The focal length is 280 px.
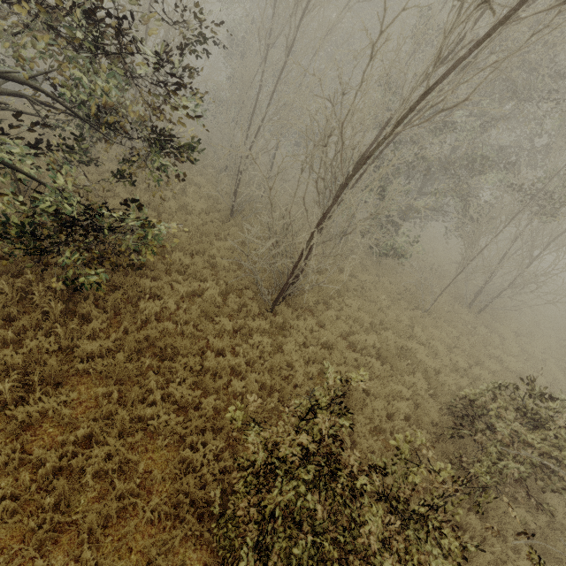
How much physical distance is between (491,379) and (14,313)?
1356 cm

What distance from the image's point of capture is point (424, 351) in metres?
9.52

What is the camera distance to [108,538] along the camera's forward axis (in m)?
3.81

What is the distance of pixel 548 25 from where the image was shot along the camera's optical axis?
387 cm

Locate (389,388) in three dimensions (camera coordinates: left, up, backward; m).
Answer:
(-2.82, -2.79, -7.48)

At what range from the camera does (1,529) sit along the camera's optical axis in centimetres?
346

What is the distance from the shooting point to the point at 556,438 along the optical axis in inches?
242

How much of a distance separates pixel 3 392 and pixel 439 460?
8.70 metres

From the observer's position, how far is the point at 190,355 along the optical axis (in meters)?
6.37

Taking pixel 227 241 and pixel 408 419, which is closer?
pixel 408 419

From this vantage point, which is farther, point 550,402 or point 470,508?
point 470,508

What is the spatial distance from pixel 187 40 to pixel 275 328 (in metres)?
6.91

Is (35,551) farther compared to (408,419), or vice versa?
(408,419)

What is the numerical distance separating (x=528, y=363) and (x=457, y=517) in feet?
41.5

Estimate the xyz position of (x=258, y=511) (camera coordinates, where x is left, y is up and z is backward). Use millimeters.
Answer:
(312, -2930, -3627)

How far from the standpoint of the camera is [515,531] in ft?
19.6

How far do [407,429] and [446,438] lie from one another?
1199 mm

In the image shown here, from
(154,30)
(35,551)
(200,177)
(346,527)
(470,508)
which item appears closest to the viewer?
(346,527)

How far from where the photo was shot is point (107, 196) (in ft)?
34.5

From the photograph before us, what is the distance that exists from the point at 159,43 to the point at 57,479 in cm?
1399

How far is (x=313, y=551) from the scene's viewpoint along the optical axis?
9.80 feet

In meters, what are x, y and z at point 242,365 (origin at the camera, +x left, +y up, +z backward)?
(0.97, -1.99, -6.80)

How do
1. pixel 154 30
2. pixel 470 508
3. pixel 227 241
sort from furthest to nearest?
pixel 227 241
pixel 470 508
pixel 154 30
